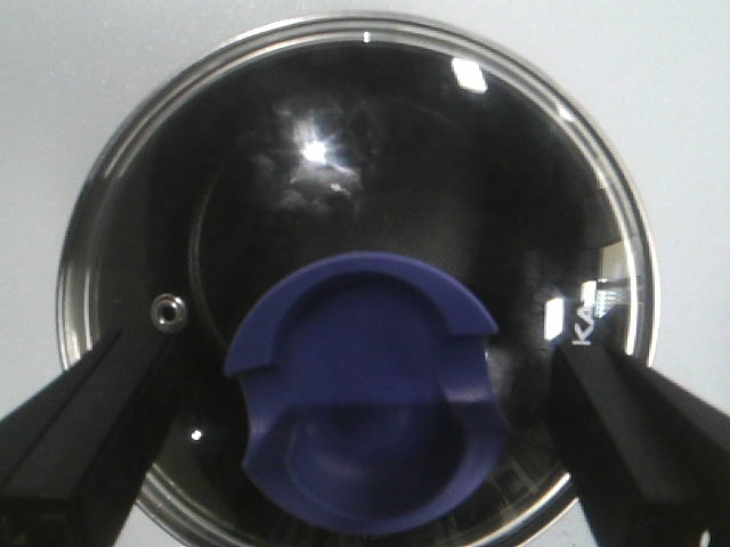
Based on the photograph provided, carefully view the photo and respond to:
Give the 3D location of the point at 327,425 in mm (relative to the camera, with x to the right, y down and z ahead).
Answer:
(-8, 36, 115)

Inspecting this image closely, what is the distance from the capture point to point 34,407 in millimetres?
88

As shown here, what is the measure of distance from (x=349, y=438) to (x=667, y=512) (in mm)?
60

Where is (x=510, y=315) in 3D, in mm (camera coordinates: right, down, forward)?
(61, 27, 237)

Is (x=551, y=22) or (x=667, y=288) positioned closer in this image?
(x=551, y=22)

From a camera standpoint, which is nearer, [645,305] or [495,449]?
[495,449]

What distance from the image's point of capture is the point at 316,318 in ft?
0.369

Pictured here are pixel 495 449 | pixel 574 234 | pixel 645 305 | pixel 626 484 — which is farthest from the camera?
pixel 574 234

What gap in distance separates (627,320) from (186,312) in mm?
162

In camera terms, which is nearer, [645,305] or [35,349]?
[645,305]

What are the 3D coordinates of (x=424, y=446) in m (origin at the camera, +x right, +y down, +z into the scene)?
(0.012, 0.040, 0.116)

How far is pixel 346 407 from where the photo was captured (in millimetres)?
115

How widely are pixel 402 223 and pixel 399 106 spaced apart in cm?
4.8

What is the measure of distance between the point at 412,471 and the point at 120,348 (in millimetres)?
63

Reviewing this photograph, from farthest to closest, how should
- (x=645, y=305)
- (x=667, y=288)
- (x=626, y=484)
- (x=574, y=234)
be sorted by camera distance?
(x=667, y=288) > (x=574, y=234) > (x=645, y=305) > (x=626, y=484)

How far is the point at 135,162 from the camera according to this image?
0.521ft

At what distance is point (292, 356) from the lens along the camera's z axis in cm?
11.3

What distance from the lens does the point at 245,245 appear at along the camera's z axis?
238mm

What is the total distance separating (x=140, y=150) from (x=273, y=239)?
3.39 inches

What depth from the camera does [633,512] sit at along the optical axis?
0.078m

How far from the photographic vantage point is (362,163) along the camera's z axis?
0.765 feet

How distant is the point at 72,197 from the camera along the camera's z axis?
24.0 cm

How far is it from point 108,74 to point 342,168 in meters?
0.103
